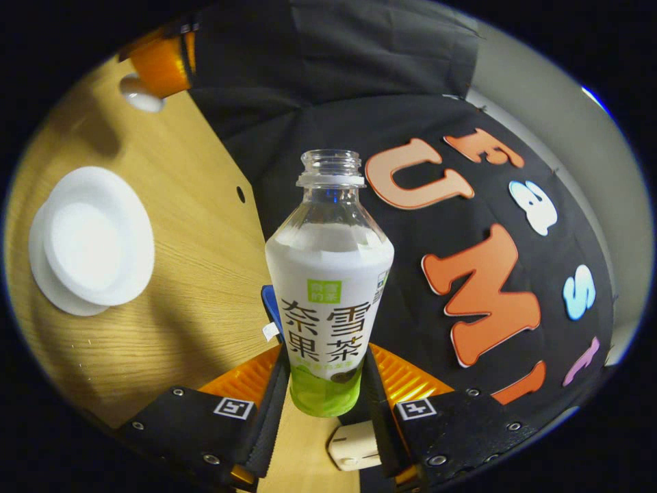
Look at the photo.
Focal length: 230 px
[request] Tell me the distance from the viewpoint to the bottle at (328, 287). Measure in cm. A rough figure will do.
[reply] 8 cm.
[request] Which sits in front relative to the camera, the point at (290, 370) or the point at (401, 236)?
[reply] The point at (290, 370).
[request] In this photo, does the point at (443, 272) lie less than 98 cm from the point the shot was taken from? Return a boolean.
[reply] True
[request] How much is the distance from the bottle at (328, 287) to the point at (401, 236)? Measure in cm. A rough figure will do.
[reply] 50 cm.
[request] The point at (402, 334) — depth? Measure in cm. A rough figure will do.
[reply] 49 cm.
[request] The point at (393, 199) is how far from the camera? Measure in cm. A rough figure will do.
[reply] 56 cm.
[request] What is the depth value of the point at (415, 205)? Measure in cm. A rough figure will do.
[reply] 55 cm.
[request] What's the depth to the point at (283, 191)? Measure in cm. A rough figure will do.
[reply] 61 cm.
